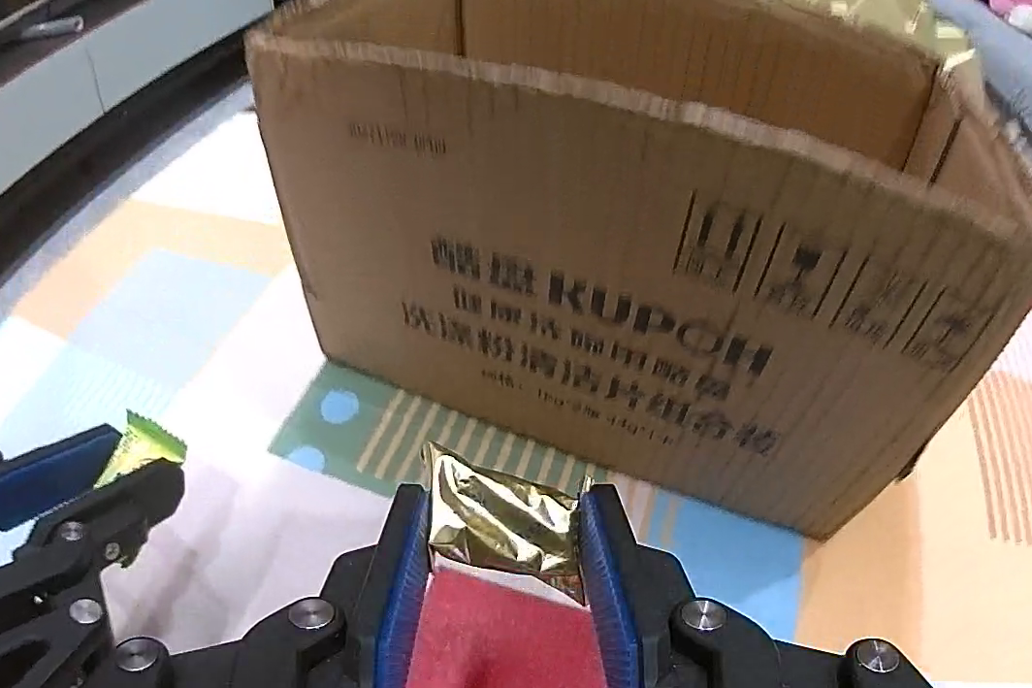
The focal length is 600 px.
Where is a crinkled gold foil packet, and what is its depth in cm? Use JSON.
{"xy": [494, 519], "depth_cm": 12.4}
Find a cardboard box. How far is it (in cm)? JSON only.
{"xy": [703, 239], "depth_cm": 13.5}
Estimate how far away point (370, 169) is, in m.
0.166
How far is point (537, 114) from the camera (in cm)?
13.0
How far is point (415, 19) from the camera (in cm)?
23.3
